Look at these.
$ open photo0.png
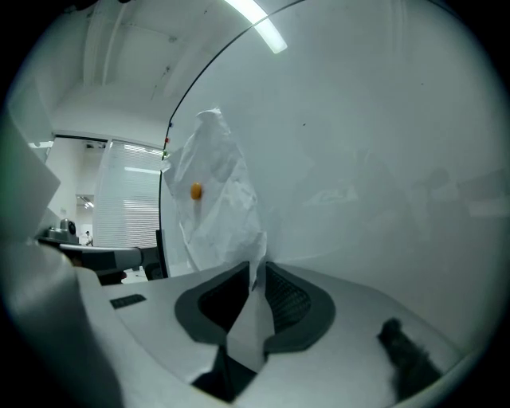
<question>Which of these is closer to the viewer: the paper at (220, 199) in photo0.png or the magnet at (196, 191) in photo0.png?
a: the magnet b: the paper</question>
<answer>b</answer>
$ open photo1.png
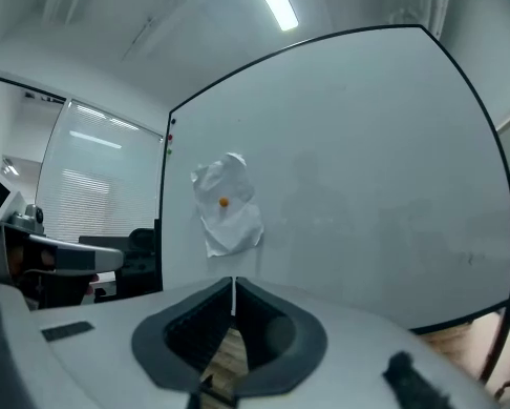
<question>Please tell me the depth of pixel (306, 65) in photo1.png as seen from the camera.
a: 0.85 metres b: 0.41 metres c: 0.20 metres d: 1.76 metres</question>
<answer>b</answer>
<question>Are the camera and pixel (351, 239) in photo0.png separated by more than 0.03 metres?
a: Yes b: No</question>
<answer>a</answer>
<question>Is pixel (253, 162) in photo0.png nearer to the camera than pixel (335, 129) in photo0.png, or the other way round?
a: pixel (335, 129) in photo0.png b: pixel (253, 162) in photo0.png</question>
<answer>a</answer>
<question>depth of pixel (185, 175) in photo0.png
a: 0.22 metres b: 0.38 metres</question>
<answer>a</answer>
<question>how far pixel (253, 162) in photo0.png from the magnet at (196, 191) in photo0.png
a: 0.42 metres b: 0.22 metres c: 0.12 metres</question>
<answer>c</answer>
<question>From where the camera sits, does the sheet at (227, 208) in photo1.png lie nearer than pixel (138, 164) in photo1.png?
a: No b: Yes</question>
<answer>b</answer>
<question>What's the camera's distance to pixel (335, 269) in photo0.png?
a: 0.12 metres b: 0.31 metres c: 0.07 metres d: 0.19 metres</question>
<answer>c</answer>
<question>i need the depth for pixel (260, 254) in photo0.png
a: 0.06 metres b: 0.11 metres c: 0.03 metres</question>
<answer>b</answer>
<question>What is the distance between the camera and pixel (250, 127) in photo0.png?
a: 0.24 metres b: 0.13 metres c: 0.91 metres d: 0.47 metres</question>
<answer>b</answer>
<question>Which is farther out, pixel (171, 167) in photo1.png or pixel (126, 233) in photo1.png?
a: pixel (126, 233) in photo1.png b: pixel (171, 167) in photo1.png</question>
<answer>a</answer>
